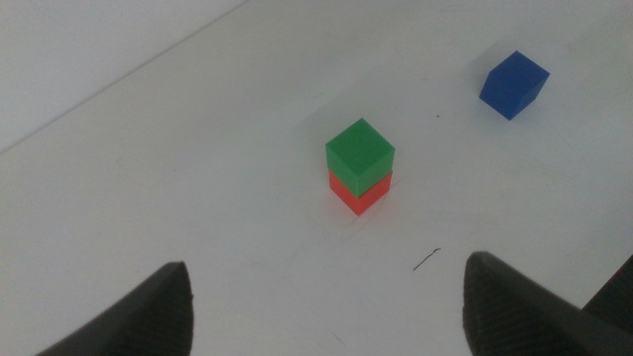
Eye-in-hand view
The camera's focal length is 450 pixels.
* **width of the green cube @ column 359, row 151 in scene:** 6.3 cm
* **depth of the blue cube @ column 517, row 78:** 51.4 cm
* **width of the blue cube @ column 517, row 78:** 6.0 cm
